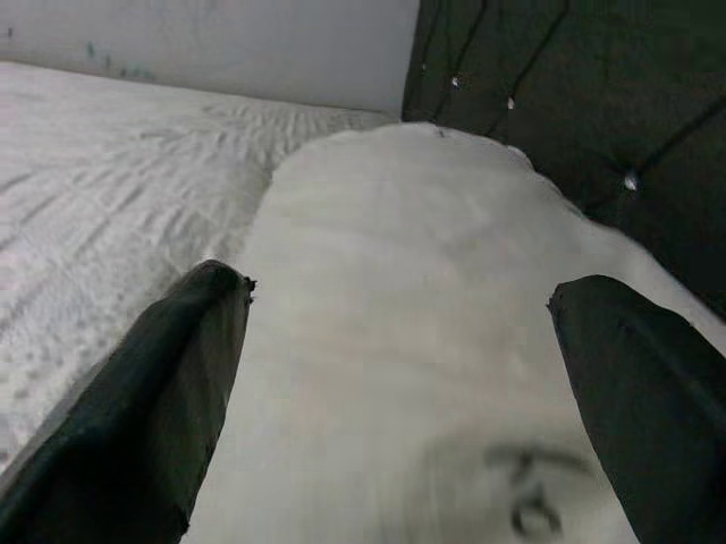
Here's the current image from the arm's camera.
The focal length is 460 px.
<question>Work out how far the spot at (x=498, y=255) is from the spot at (x=150, y=526).
[A] 22.7 cm
[B] 47.1 cm
[C] 97.7 cm
[D] 202.8 cm</question>
<answer>A</answer>
<question>Work out how far the spot at (x=161, y=125) is from the spot at (x=179, y=221).
[A] 246.7 cm
[B] 77.3 cm
[C] 138.1 cm
[D] 43.3 cm</question>
<answer>D</answer>
<question>Work out how far the spot at (x=663, y=473) is from the spot at (x=193, y=125).
[A] 101.8 cm
[B] 71.0 cm</question>
<answer>A</answer>
<question>how far away is the spot at (x=193, y=125) from the camera in this shot
[A] 95.0 cm
[B] 42.1 cm
[C] 63.2 cm</question>
<answer>A</answer>
